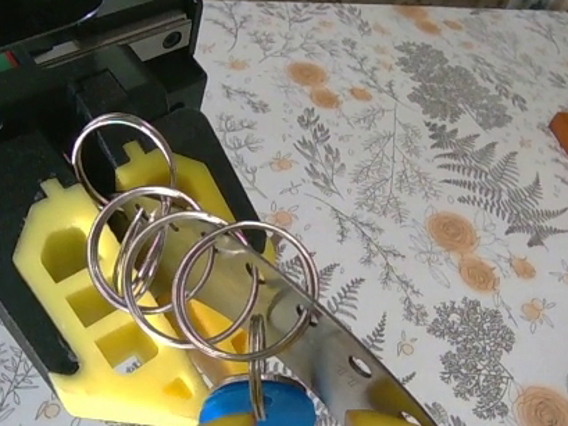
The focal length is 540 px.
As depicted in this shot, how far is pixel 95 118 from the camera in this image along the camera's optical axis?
119 millimetres

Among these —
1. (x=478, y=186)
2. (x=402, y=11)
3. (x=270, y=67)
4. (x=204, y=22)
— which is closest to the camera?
(x=478, y=186)

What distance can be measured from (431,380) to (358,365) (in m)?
0.253

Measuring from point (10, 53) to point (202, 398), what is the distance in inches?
3.46

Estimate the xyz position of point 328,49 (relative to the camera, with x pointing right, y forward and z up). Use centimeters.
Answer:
(4.6, 56.8, 17.0)

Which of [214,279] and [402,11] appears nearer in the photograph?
[214,279]

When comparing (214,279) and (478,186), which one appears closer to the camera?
(214,279)

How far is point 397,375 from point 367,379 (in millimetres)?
244

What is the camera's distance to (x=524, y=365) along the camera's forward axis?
337 mm

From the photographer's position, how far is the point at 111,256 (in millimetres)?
112

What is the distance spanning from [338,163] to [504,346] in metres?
0.190

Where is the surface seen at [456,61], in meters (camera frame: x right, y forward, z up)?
(0.190, 0.597, 0.166)

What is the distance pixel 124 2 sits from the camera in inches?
5.51

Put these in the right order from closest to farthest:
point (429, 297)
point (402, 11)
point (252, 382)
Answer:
point (252, 382) → point (429, 297) → point (402, 11)

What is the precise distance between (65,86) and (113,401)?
6.9 cm

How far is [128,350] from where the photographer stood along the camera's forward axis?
115 mm

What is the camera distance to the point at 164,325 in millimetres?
113

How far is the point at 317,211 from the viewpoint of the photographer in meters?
0.402

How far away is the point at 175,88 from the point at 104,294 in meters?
0.075

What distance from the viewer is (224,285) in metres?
0.111

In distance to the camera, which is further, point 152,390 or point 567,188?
point 567,188

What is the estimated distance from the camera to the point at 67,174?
116mm

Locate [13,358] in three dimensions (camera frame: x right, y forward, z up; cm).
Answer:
(-14.5, 28.9, -7.8)
